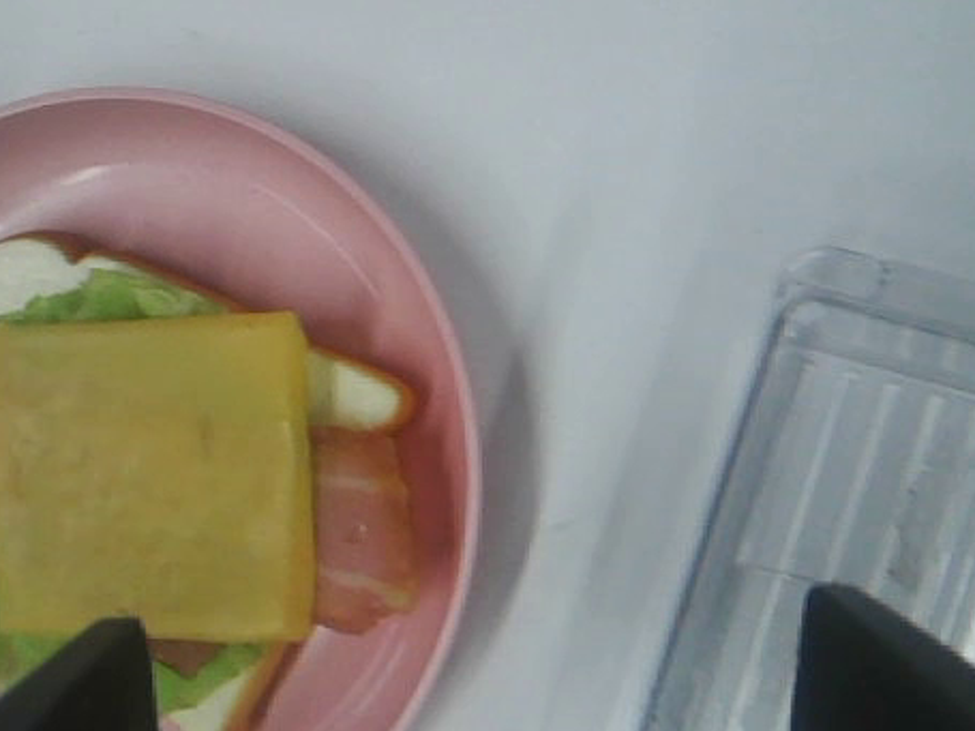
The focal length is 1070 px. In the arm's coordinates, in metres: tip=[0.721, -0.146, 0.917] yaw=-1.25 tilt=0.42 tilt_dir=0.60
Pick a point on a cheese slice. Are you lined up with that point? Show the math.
Cheese slice: pixel (146, 455)
Where the gripper would land: (516, 543)
Error right in the picture ≈ -0.090 m
Error up in the picture ≈ 0.024 m
Picture right, in the arm's axes = (cos(yaw), sin(yaw)) = (cos(-1.25), sin(-1.25)) = (0.315, -0.949)
Picture up, in the arm's axes = (-sin(yaw), cos(yaw)) = (0.949, 0.315)
Move = error right × picture right + error up × picture up = -0.090 × (0.315, -0.949) + 0.024 × (0.949, 0.315) = (-0.006, 0.093) m
New position = tip + move = (0.721, -0.146) + (-0.006, 0.093) = (0.715, -0.053) m
Distance to move = √((-0.006)² + 0.093²) = 0.093 m
Lined up (within 0.02 m)? 0.093 ≥ 0.02, so no
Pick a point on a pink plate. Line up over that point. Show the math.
Pink plate: pixel (166, 176)
Where the gripper would land: (516, 543)
Error right in the picture ≈ -0.096 m
Error up in the picture ≈ 0.099 m
Picture right, in the arm's axes = (cos(yaw), sin(yaw)) = (cos(-1.25), sin(-1.25)) = (0.315, -0.949)
Picture up, in the arm's axes = (-sin(yaw), cos(yaw)) = (0.949, 0.315)
Move = error right × picture right + error up × picture up = -0.096 × (0.315, -0.949) + 0.099 × (0.949, 0.315) = (0.064, 0.122) m
New position = tip + move = (0.721, -0.146) + (0.064, 0.122) = (0.785, -0.024) m
Distance to move = √(0.064² + 0.122²) = 0.138 m
Lined up already (within 0.02 m)? 0.138 ≥ 0.02, so no
